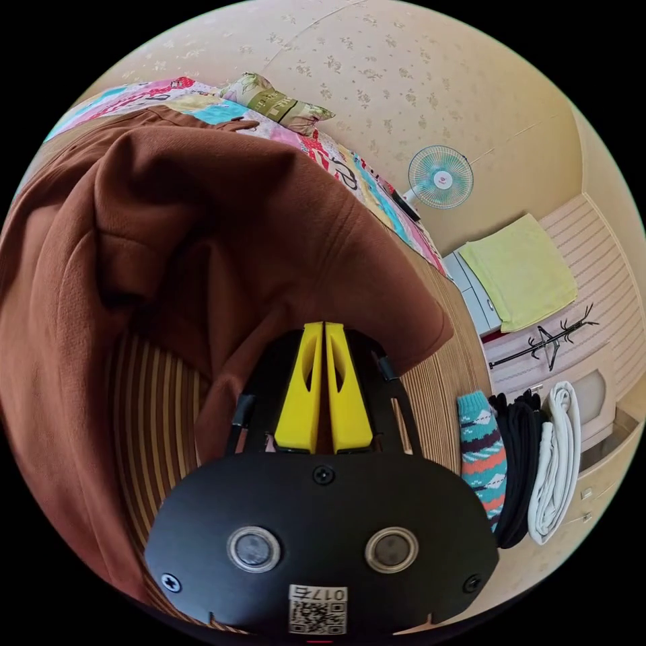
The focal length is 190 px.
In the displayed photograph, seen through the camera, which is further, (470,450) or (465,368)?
(465,368)

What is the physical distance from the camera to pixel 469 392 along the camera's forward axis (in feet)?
1.184

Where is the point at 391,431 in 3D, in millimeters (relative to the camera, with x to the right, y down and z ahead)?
(26, 37, 60)

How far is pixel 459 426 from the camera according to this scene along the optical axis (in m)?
0.270

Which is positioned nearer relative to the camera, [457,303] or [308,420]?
[308,420]

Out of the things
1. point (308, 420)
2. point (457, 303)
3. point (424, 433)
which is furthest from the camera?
point (457, 303)

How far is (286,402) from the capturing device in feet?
0.233

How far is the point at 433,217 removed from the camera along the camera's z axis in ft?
3.675

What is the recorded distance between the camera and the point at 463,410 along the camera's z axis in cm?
26.3

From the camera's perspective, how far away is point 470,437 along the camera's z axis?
0.234m

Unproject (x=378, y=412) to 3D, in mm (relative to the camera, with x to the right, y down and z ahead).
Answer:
(22, 32, 67)

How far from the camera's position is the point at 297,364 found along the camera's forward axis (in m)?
0.087

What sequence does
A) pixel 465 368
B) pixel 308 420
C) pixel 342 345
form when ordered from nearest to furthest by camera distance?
pixel 308 420
pixel 342 345
pixel 465 368

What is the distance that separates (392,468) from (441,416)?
10.58 inches

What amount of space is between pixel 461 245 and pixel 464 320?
4.422 feet

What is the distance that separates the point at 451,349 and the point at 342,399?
0.422m

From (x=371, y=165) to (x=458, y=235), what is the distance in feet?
3.437

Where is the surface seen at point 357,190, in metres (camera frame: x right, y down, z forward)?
(0.103, -0.389, 0.440)

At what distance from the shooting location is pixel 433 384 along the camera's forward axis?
0.819 ft

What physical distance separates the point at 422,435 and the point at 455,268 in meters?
1.766

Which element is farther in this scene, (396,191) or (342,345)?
(396,191)

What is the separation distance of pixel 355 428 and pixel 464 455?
0.351 metres

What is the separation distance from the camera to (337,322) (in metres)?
0.118
